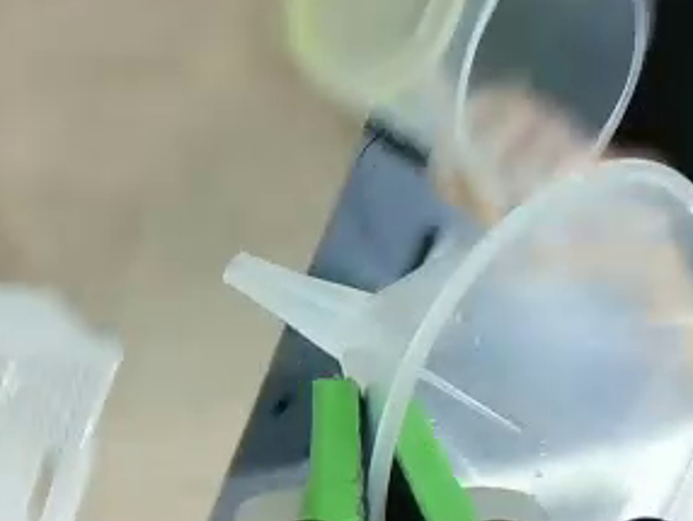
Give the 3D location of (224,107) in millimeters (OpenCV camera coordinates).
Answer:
(-69, -86, 486)

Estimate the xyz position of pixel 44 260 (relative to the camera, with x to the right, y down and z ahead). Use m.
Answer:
(-0.164, 0.001, 0.460)

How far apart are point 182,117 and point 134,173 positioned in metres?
0.041

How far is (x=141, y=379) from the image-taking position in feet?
1.781

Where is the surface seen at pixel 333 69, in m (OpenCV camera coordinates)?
(-0.007, -0.109, 0.491)

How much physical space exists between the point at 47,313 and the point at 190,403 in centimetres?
15.7

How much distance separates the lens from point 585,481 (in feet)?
0.581

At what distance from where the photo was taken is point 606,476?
0.581 feet

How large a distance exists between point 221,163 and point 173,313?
0.329 ft

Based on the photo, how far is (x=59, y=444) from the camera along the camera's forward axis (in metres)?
0.451

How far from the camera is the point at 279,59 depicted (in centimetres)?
49.2

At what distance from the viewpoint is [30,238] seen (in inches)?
17.65

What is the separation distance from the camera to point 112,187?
465mm

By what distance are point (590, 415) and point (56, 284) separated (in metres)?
0.364

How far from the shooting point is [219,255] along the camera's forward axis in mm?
534

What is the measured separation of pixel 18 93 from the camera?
1.333 ft
